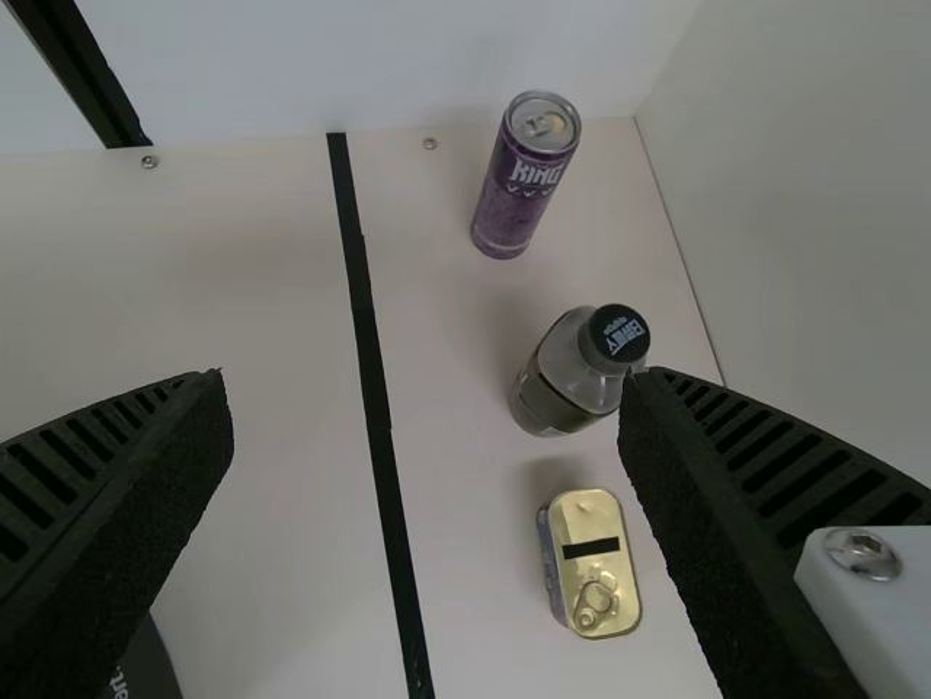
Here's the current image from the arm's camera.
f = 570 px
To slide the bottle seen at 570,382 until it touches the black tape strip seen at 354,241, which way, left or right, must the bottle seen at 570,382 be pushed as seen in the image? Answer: left
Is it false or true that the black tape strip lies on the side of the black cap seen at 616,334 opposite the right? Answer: true
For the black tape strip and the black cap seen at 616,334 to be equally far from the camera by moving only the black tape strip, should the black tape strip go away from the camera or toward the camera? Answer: toward the camera
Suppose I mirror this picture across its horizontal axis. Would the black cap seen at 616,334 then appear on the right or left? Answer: right
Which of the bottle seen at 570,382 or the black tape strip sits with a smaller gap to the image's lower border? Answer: the bottle
